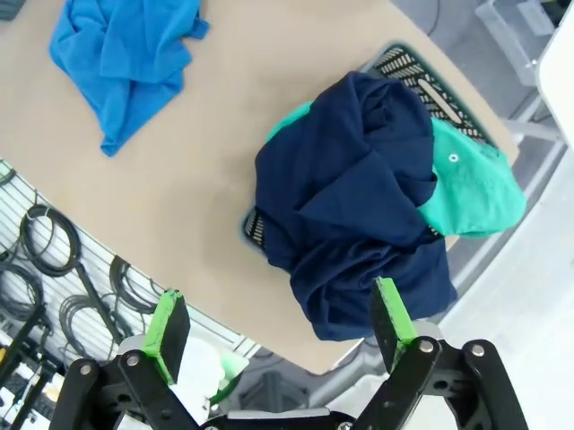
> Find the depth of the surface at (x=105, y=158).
0.455 m
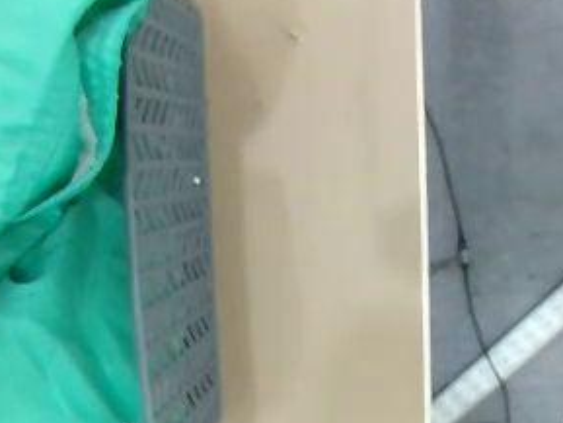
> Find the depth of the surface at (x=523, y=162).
1.248 m
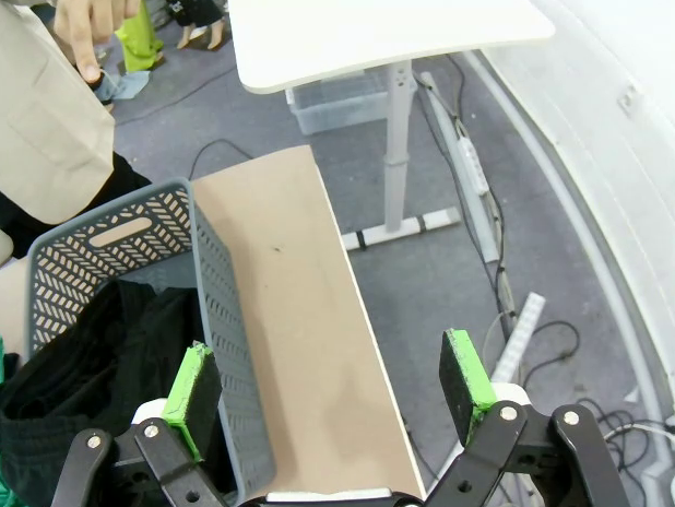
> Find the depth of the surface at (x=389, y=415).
0.364 m
